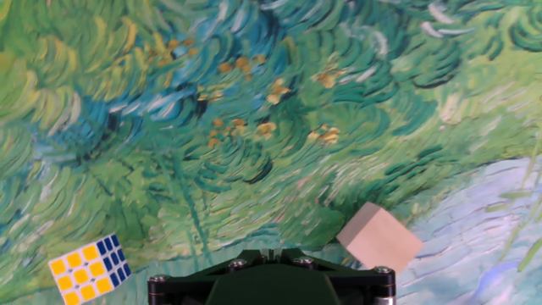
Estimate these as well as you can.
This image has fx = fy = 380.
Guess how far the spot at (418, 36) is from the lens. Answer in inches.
Roughly 18.3 in from the viewpoint.
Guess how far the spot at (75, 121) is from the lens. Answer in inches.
Roughly 18.1 in from the viewpoint.
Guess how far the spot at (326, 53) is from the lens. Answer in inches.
Roughly 18.2 in from the viewpoint.
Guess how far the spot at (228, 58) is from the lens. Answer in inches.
Roughly 18.2 in from the viewpoint.
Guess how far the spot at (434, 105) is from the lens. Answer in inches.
Roughly 18.4 in from the viewpoint.
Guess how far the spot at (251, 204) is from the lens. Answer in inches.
Roughly 18.3 in from the viewpoint.
